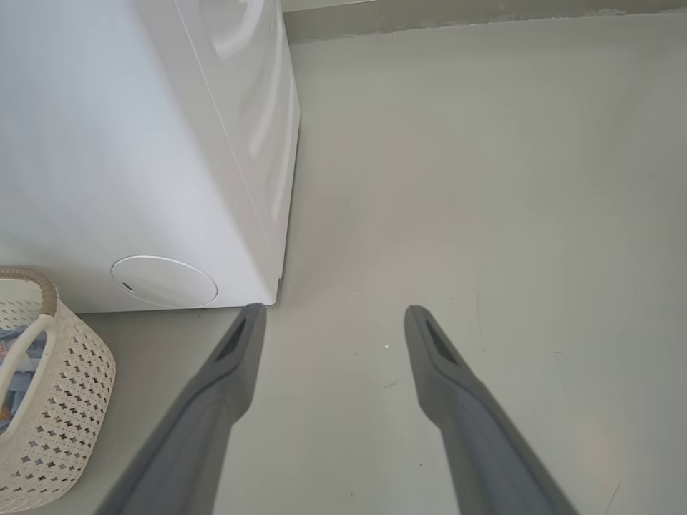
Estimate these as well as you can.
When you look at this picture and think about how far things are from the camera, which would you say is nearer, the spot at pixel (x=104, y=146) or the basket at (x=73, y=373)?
The spot at pixel (x=104, y=146).
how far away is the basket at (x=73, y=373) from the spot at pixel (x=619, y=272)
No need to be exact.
57 cm.
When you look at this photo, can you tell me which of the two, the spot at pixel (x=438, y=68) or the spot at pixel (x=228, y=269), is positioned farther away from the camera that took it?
The spot at pixel (x=438, y=68).
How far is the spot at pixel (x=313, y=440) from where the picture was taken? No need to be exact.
33 cm.
